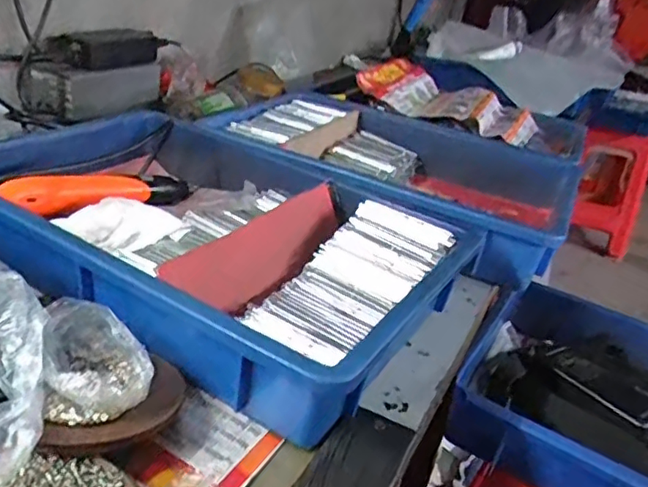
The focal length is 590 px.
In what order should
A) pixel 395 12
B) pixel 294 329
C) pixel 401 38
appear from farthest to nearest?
1. pixel 401 38
2. pixel 395 12
3. pixel 294 329

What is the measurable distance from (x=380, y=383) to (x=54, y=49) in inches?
24.70

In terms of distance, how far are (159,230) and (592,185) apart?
8.379ft

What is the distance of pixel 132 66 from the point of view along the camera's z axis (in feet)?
2.74

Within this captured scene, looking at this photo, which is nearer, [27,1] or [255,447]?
[255,447]

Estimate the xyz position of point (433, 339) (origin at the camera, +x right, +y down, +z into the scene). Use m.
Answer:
(0.096, 0.084, 0.520)

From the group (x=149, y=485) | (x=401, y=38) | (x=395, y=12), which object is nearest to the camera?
(x=149, y=485)

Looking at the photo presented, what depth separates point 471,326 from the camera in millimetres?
582

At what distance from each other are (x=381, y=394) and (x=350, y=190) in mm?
236

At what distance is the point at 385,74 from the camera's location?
3.319 feet

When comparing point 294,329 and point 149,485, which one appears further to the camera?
point 294,329

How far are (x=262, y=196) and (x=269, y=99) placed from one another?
1.047 feet

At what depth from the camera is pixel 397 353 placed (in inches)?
19.12

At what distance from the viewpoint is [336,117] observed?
863 mm

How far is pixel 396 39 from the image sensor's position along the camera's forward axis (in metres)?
2.08

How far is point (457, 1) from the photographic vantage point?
2.71 m

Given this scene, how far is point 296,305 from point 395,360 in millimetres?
93

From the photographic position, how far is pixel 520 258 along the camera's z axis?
23.78 inches

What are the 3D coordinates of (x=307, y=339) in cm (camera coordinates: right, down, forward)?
(-1.2, 6.9, 42.5)

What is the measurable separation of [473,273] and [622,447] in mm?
215

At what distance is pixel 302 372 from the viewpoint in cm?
33.4

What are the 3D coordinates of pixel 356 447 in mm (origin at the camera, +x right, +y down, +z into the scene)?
(21, 131, 379)

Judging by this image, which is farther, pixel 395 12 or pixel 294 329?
pixel 395 12
